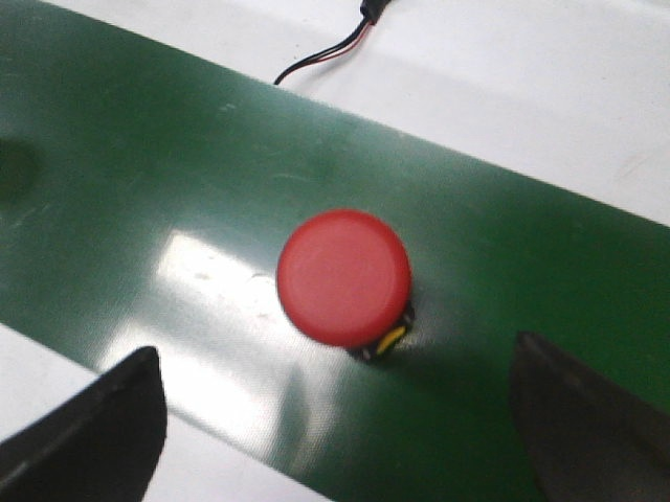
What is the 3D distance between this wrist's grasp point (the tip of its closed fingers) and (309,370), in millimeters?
96

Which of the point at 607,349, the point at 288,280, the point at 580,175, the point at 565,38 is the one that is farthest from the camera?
the point at 565,38

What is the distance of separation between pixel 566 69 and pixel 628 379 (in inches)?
7.34

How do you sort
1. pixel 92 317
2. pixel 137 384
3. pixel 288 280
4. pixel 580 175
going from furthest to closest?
pixel 580 175
pixel 92 317
pixel 288 280
pixel 137 384

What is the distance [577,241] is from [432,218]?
0.06 metres

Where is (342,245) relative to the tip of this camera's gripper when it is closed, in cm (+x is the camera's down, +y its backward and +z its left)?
(-3.0, -0.6, 0.0)

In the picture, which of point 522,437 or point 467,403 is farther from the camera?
point 467,403

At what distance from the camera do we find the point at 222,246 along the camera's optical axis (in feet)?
0.74

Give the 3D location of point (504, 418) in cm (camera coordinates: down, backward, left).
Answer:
(6.8, -19.7, -6.5)

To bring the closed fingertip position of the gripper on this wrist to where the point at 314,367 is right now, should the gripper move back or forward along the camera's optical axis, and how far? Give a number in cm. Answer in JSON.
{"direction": "forward", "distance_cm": 9.3}

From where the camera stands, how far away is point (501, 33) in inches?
12.28

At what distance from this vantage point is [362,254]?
12.2 centimetres

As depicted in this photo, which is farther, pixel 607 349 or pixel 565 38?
pixel 565 38

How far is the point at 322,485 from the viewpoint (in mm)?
199

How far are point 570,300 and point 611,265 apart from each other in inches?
0.86

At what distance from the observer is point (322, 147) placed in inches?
9.07

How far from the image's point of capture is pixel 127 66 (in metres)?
0.25

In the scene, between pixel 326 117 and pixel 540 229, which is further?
pixel 326 117

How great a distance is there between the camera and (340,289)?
0.12 metres

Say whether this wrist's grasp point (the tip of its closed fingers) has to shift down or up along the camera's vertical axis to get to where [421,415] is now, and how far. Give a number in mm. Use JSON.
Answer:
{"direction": "down", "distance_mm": 36}

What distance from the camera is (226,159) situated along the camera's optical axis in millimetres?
234

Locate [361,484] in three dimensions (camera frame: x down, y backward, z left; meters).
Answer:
(0.093, -0.197, -0.011)

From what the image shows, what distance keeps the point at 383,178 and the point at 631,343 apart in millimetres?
116

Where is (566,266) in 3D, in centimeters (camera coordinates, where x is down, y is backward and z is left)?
(1.1, -20.7, -9.4)

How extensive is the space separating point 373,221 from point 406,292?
0.062 ft

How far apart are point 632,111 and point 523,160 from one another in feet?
0.22

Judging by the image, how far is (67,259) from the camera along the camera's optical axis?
23.2 cm
